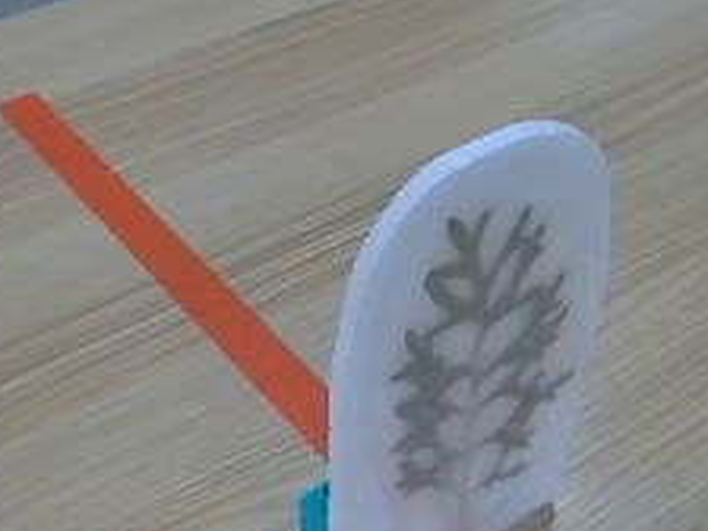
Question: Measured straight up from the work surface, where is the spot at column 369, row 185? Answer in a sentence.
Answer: It's 0.0 inches up.

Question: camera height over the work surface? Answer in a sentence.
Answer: It's 12.2 inches up.

